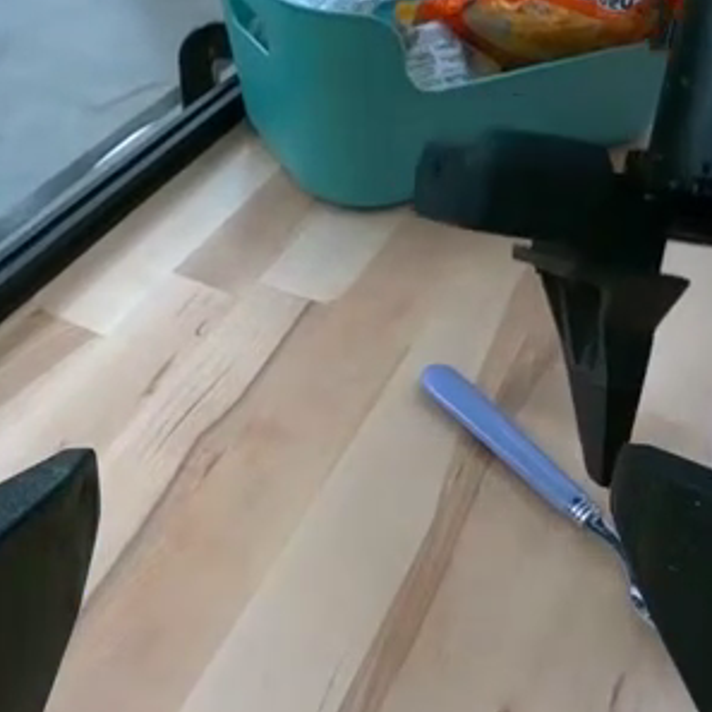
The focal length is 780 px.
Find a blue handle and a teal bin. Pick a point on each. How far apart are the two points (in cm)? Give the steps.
Blue handle: pixel (442, 382), depth ≈ 33.3 cm
Teal bin: pixel (346, 121), depth ≈ 38.6 cm
Gap across the image ≈ 13.2 cm
Depth gap = 38.6 - 33.3 = 5.3 cm
Distance = sqrt(gap across the image^2 + depth gap^2) = sqrt(13.2^2 + 5.3^2) = 14.2 cm
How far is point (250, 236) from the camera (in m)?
0.42
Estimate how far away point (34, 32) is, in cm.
276.5
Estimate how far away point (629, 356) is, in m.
0.23
